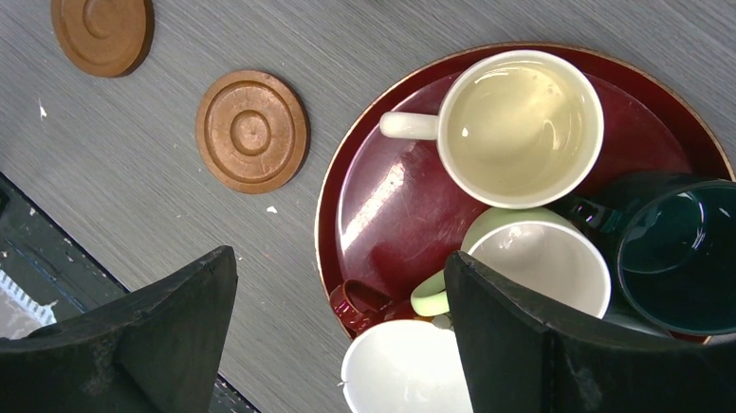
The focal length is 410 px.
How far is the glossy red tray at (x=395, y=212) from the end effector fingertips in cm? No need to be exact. ~21 centimeters
